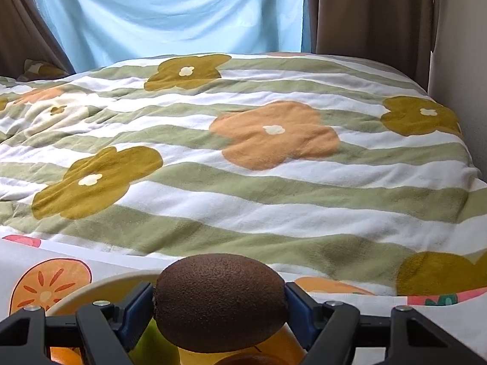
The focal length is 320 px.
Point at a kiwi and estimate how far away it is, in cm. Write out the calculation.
Position in the image: (214, 303)
Edge pixels: (154, 306), (285, 299)
Apparent span = √((285 - 154)² + (306 - 299)²) = 131 px
Physical span ≈ 5.3 cm
Depth = focal length · physical span / apparent span = 320 · 5.3 / 131 = 12.9 cm
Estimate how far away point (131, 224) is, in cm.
52.7
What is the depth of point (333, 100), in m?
0.751
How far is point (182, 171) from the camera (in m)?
0.610
